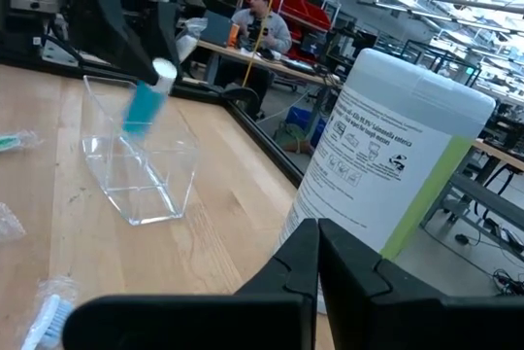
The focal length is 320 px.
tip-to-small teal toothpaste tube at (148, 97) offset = left 13 cm / up 2 cm / forward 19 cm
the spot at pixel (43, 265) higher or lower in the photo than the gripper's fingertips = lower
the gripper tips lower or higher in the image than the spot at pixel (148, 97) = lower
